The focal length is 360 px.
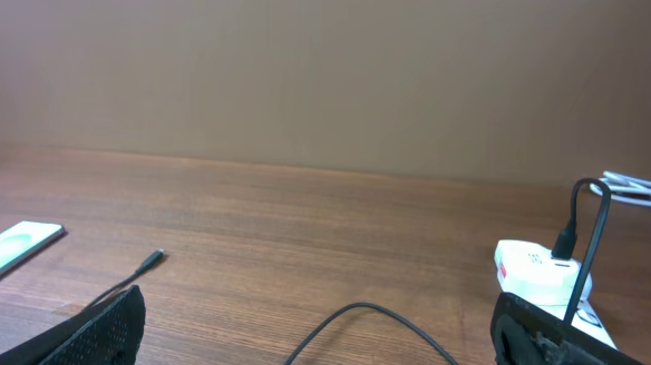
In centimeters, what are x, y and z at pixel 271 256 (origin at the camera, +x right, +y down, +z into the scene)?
(-6.3, 8.6, 41.9)

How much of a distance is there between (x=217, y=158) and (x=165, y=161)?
0.316ft

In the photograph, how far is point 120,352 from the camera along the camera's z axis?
0.274 feet

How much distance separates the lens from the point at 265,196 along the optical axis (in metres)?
0.55

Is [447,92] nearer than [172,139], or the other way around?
[447,92]

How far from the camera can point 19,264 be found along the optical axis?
0.40 metres

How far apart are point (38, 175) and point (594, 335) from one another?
2.619ft

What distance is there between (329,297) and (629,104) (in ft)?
1.69

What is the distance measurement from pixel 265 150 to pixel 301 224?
0.737 ft

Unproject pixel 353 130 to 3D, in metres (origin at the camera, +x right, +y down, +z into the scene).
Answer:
(0.048, -0.088, 0.615)

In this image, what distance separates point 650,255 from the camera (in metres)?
0.43

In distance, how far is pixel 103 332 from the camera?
7.6 cm

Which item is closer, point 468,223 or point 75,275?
point 75,275

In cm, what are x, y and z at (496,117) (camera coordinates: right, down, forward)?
(26.6, -10.2, 56.4)

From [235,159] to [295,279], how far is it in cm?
35.8

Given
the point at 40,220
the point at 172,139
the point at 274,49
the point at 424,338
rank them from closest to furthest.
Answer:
the point at 424,338
the point at 40,220
the point at 274,49
the point at 172,139

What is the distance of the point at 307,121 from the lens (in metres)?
0.62

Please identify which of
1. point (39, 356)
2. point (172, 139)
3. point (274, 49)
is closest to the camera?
point (39, 356)

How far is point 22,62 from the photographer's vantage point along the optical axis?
2.203 feet

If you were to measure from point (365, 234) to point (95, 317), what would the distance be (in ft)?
1.32

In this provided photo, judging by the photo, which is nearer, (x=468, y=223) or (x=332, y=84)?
(x=468, y=223)

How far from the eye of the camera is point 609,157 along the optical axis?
1.834 feet

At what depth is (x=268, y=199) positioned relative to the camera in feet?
1.78
